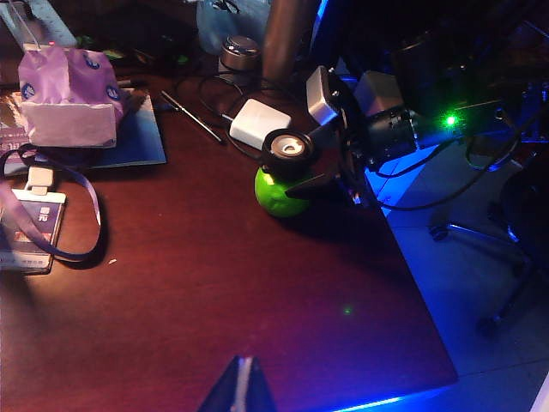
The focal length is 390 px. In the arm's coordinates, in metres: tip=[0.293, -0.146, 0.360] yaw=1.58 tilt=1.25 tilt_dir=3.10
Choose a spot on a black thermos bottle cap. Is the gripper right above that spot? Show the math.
Black thermos bottle cap: pixel (287, 150)
Where the gripper would land: below the image
Error right in the image ≈ 0.047 m
Error up in the image ≈ 0.331 m
Image right, in the arm's axes = (cos(yaw), sin(yaw)) = (cos(1.58), sin(1.58)) = (-0.009, 1.000)
Image up, in the arm's axes = (-sin(yaw), cos(yaw)) = (-1.000, -0.009)
Move = error right × image right + error up × image up = 0.047 × (-0.009, 1.000) + 0.331 × (-1.000, -0.009) = (-0.331, 0.044) m
Target = tip + move = (0.293, -0.146) + (-0.331, 0.044) = (-0.038, -0.102) m
Distance to move = √((-0.331)² + 0.044²) = 0.334 m
Lined up (within 0.02 m)? 0.334 ≥ 0.02, so no
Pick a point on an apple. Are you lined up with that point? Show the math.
Apple: pixel (277, 196)
Where the gripper would land: below the image
Error right in the image ≈ 0.045 m
Error up in the image ≈ 0.308 m
Image right, in the arm's axes = (cos(yaw), sin(yaw)) = (cos(1.58), sin(1.58)) = (-0.009, 1.000)
Image up, in the arm's axes = (-sin(yaw), cos(yaw)) = (-1.000, -0.009)
Move = error right × image right + error up × image up = 0.045 × (-0.009, 1.000) + 0.308 × (-1.000, -0.009) = (-0.308, 0.042) m
Target = tip + move = (0.293, -0.146) + (-0.308, 0.042) = (-0.015, -0.104) m
Distance to move = √((-0.308)² + 0.042²) = 0.311 m
Lined up (within 0.02 m)? 0.311 ≥ 0.02, so no
